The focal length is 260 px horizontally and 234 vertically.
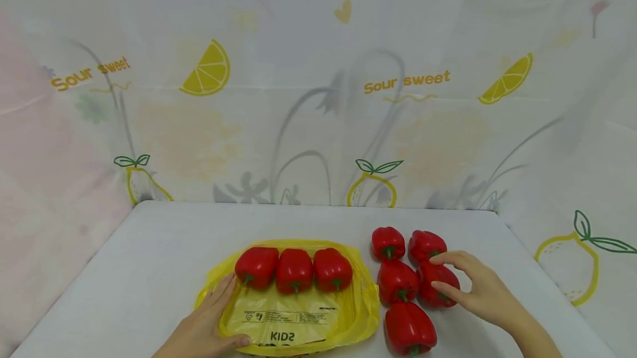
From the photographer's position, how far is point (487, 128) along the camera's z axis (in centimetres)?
57.6

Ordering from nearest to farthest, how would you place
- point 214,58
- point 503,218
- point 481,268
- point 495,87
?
point 481,268 < point 214,58 < point 495,87 < point 503,218

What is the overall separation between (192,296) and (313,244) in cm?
23.9

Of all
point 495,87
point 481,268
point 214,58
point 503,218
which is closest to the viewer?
point 481,268

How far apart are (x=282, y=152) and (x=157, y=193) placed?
14.05 inches

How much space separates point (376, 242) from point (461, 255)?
17.6cm

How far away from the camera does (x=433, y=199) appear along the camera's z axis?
702mm

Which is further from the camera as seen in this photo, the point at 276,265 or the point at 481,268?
the point at 276,265

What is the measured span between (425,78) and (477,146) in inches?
9.35

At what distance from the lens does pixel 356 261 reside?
0.49 m

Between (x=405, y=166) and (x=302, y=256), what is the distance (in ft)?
1.10

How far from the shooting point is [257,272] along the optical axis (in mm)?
477

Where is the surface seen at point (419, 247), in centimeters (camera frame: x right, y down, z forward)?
(21.3, 16.1, 55.0)

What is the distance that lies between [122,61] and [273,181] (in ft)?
1.27

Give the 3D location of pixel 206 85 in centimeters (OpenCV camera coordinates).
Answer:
(-21.3, -19.7, 49.6)

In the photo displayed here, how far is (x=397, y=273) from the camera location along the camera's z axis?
1.620 ft

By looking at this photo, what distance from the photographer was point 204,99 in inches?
20.21

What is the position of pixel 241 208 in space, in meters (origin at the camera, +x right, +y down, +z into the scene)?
(-0.197, 0.083, 0.670)

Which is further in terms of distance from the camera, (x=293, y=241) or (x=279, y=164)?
(x=279, y=164)

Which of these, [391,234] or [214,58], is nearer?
[214,58]

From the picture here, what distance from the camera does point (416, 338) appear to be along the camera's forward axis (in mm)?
397

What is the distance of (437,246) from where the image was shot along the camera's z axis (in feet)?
1.77

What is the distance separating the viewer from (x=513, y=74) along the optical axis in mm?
499
